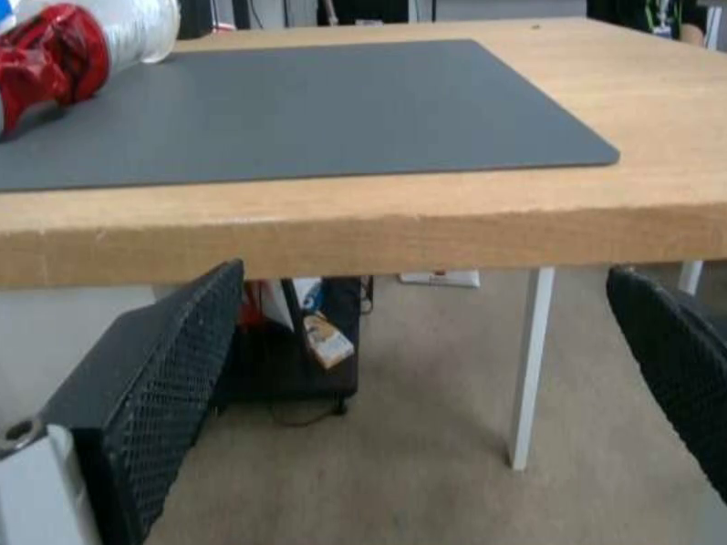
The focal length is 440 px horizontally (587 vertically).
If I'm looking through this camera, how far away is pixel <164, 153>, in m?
The estimated depth of pixel <164, 153> from the camera is 0.243 meters.
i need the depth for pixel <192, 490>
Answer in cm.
Measured from the camera, pixel <192, 490> is 100.5 centimeters away.
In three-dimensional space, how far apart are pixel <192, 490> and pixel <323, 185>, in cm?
The distance separating pixel <192, 490> and pixel <323, 185> is roughly 96.7 centimeters.
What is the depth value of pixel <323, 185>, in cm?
Pixel <323, 185> is at a depth of 19.8 centimeters.
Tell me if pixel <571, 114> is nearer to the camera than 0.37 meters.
yep
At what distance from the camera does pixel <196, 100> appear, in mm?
Pixel <196, 100> is at a depth of 344 millimeters.
